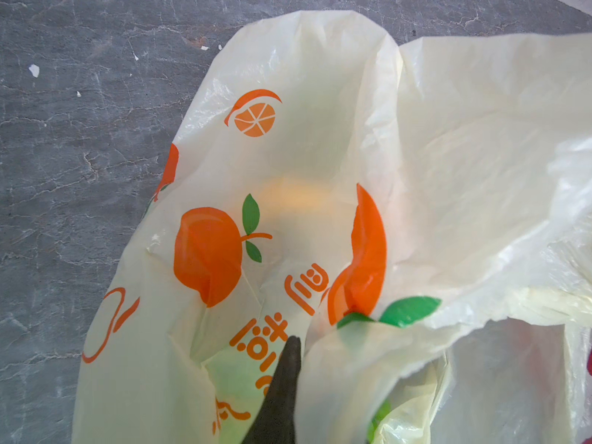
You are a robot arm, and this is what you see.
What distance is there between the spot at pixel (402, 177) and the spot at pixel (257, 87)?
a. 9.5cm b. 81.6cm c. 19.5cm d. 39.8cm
a. 9.5cm
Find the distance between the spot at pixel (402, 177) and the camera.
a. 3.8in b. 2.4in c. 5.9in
b. 2.4in
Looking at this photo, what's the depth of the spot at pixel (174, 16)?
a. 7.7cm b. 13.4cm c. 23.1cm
c. 23.1cm
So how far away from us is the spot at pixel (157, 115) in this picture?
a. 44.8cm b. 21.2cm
b. 21.2cm
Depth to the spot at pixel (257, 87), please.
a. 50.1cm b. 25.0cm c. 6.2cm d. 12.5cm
d. 12.5cm
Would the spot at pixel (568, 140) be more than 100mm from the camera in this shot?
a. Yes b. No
b. No
